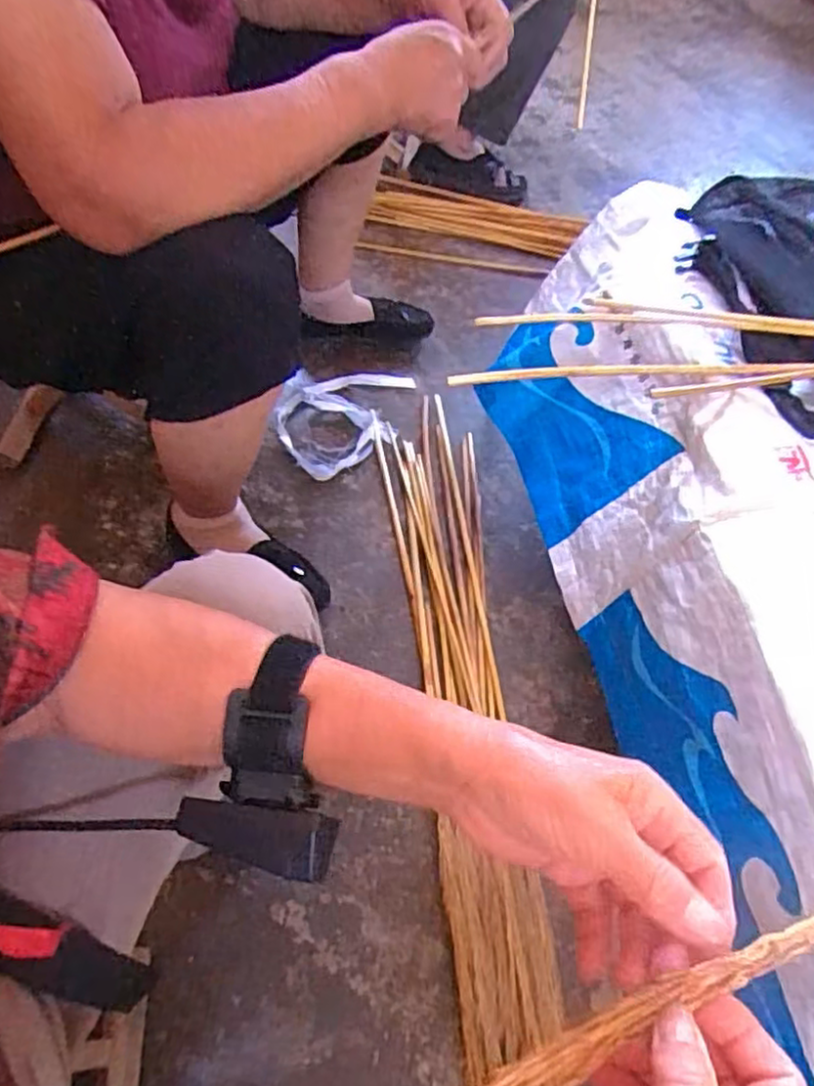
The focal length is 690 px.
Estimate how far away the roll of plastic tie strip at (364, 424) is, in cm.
107.4
